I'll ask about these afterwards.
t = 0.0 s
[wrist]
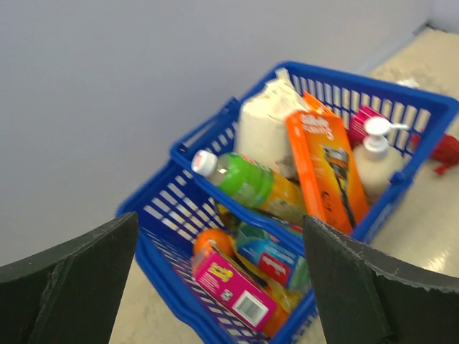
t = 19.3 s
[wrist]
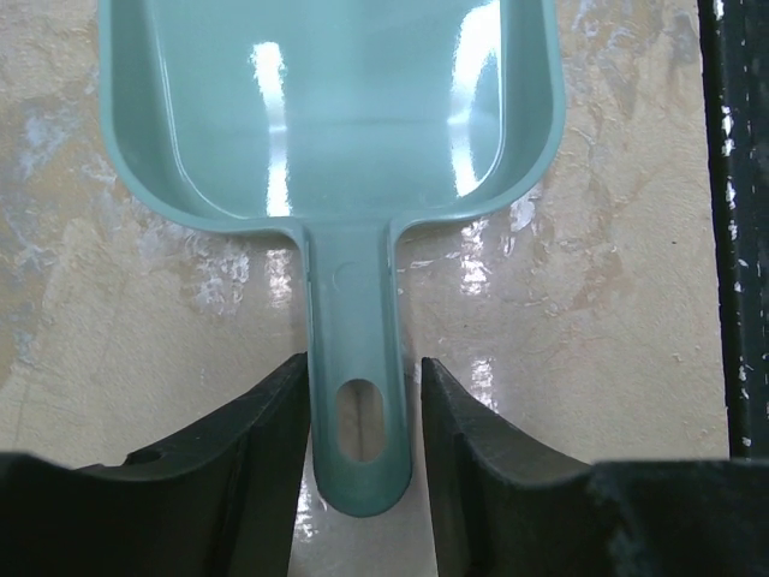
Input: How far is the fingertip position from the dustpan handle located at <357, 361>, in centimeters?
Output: 1.4 centimeters
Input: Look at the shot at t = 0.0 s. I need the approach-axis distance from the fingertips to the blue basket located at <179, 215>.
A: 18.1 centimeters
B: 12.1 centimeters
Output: A
